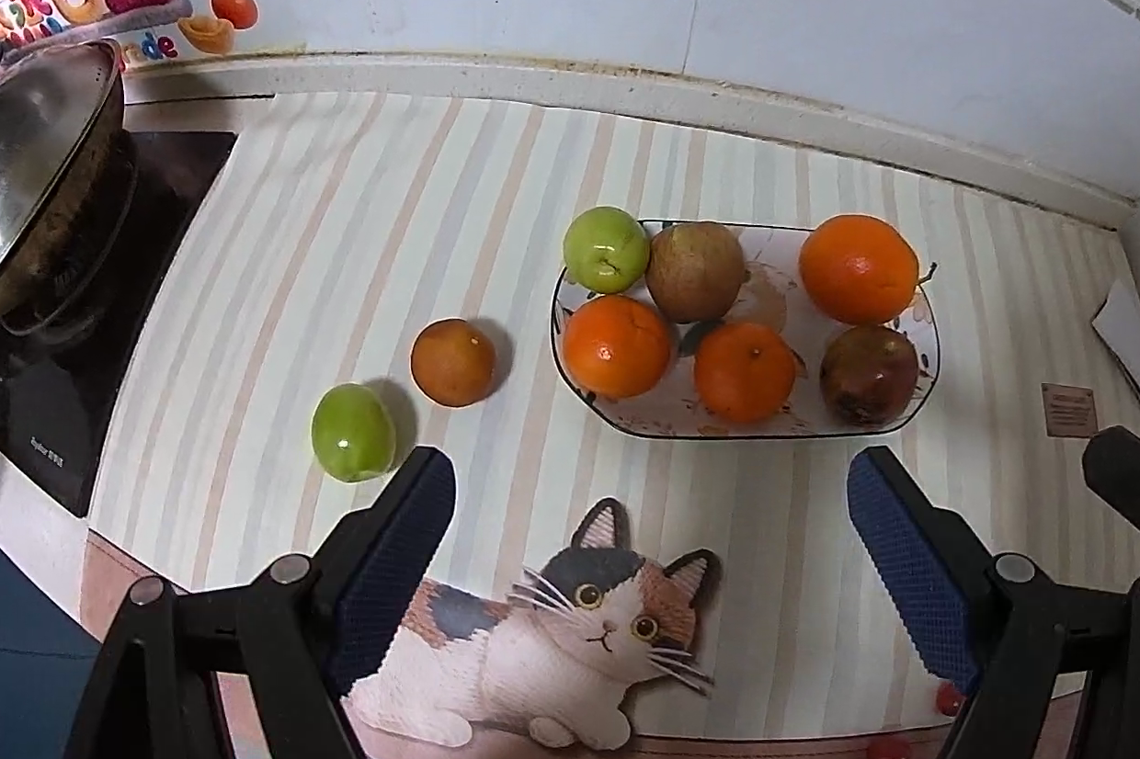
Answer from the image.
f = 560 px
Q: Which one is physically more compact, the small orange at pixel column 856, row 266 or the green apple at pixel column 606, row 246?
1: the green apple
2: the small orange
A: 1
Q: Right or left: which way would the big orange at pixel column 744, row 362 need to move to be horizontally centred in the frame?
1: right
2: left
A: 2
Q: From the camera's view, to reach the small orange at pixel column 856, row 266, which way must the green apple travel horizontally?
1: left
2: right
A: 2
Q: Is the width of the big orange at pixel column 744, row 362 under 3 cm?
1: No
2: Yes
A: 1
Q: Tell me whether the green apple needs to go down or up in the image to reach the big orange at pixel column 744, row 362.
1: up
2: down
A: 2
